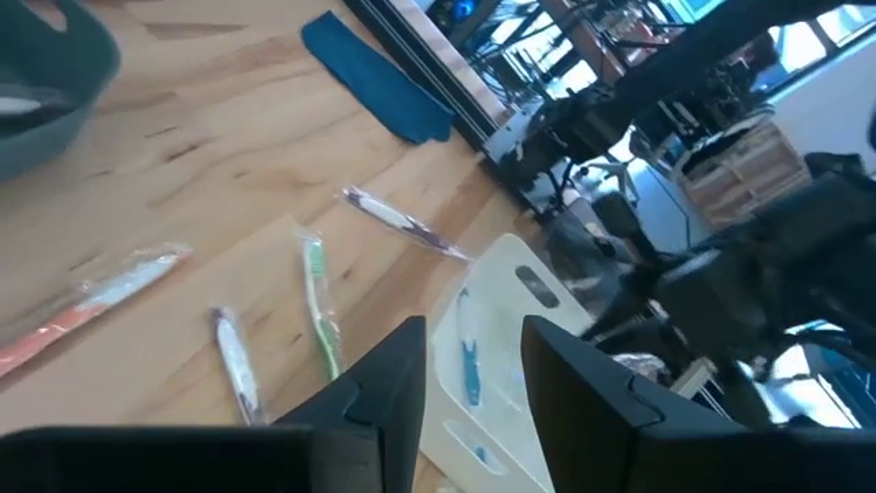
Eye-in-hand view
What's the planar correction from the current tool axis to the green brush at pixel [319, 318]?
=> 10.3 cm to the left, then 10.9 cm down
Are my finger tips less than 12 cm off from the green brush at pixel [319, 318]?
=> No
